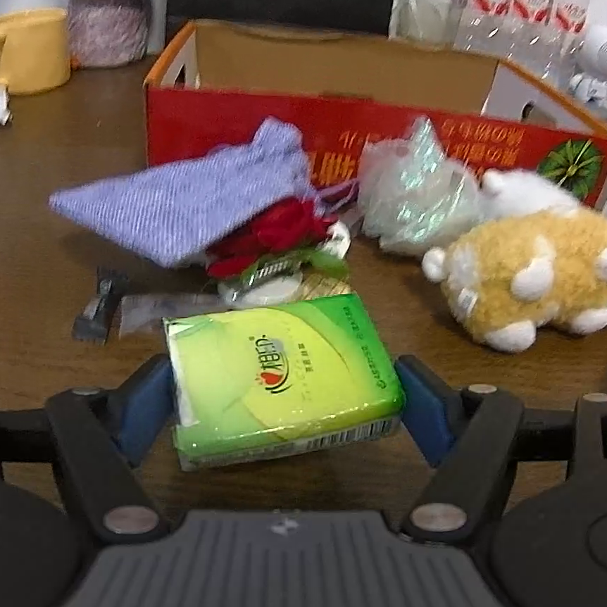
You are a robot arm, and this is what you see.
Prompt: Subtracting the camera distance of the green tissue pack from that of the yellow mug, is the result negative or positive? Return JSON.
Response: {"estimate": "positive"}

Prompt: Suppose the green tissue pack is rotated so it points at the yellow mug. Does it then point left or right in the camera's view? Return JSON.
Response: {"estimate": "left"}

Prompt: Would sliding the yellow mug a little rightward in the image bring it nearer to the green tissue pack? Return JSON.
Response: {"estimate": "yes"}

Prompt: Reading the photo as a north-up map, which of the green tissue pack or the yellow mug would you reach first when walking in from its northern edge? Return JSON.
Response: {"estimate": "the yellow mug"}

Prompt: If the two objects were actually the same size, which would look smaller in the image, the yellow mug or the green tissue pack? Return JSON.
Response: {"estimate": "the yellow mug"}

